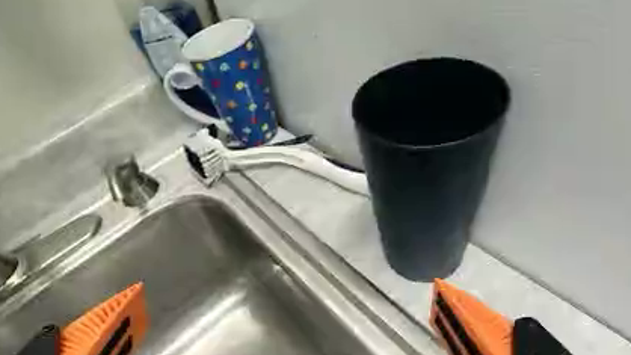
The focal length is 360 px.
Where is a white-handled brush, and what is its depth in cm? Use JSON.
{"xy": [209, 159], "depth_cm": 44.9}
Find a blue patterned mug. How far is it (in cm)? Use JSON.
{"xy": [222, 53], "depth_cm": 39.2}
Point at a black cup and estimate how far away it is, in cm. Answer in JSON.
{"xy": [427, 117], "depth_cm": 25.9}
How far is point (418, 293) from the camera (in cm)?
31.2
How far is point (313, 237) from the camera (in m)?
0.380
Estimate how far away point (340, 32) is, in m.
0.313
